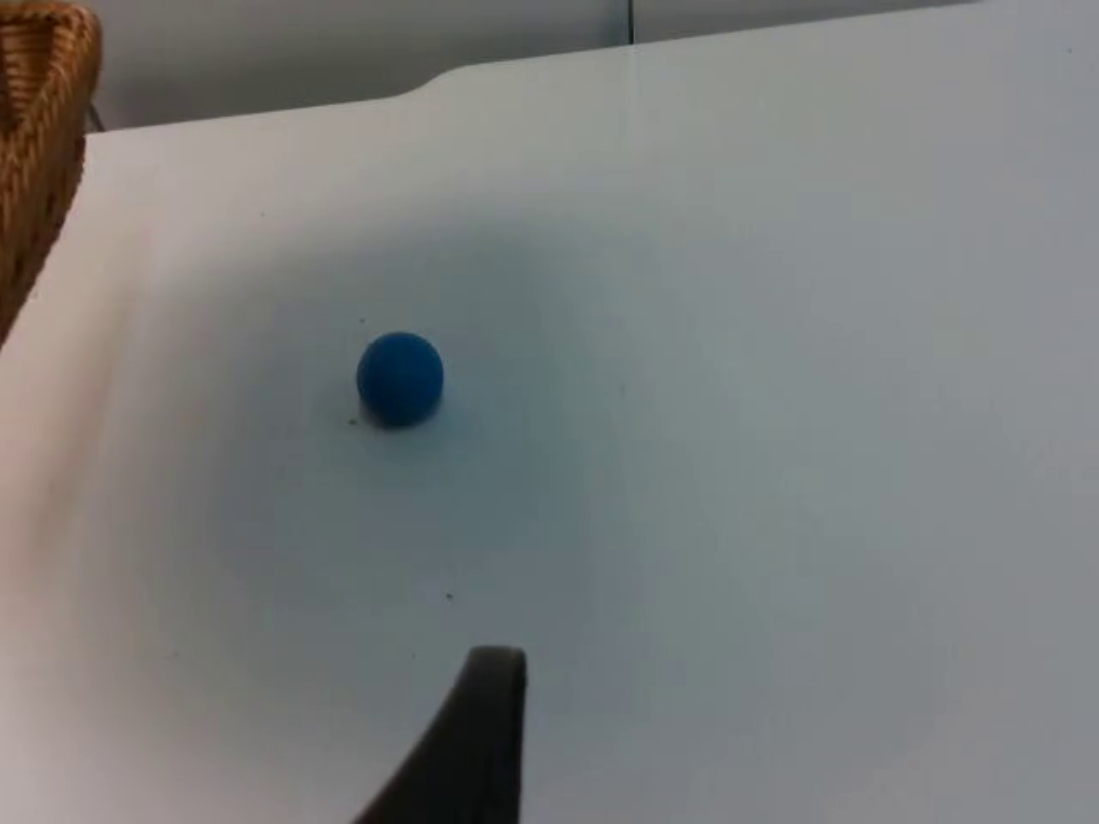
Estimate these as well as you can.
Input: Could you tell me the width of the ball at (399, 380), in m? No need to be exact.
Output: 0.04 metres
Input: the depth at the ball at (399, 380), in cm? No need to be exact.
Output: 47 centimetres
